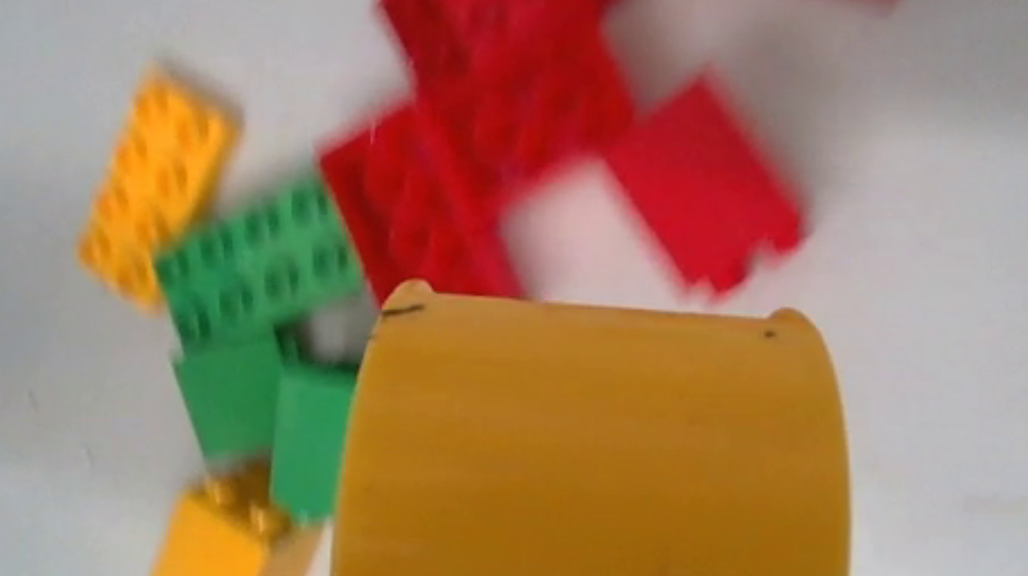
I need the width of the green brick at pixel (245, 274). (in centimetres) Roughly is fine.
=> 3 centimeters
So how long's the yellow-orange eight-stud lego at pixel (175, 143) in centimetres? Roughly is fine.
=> 6 centimeters
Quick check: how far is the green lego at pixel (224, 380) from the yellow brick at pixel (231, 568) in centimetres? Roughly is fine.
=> 5 centimeters
